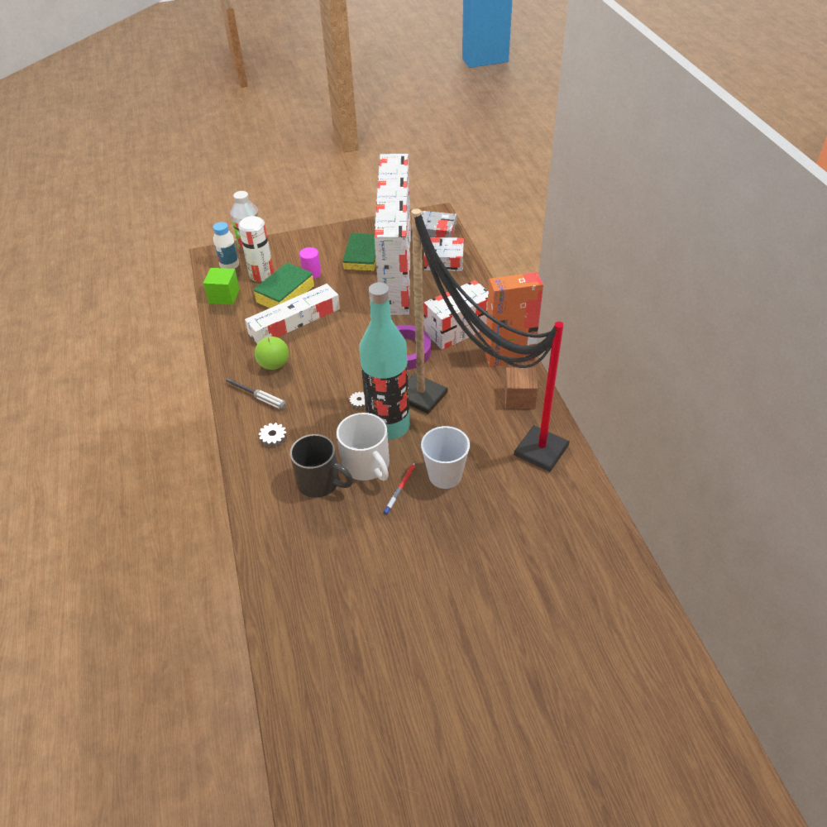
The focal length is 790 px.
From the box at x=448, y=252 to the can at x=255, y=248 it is 0.4 meters.
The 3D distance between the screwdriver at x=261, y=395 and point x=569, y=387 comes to 1.0 meters.
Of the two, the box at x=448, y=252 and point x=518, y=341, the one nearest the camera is point x=518, y=341.
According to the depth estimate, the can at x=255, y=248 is 1.6 meters from the camera.
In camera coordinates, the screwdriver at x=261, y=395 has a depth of 1.4 meters.
